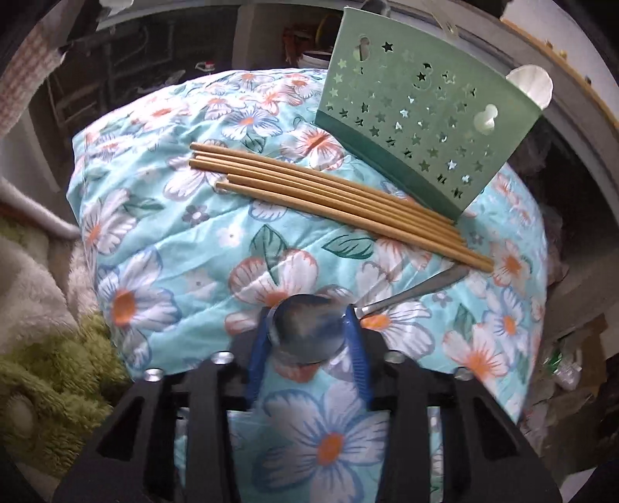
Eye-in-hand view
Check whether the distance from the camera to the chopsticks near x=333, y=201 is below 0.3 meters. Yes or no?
yes

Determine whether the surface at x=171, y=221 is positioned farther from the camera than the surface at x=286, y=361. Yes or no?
yes

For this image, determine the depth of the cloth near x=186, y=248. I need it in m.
0.127

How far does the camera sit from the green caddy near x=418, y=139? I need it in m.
0.172

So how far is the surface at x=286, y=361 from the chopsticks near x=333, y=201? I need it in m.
0.111

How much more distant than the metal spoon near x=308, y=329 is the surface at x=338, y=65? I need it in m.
0.055

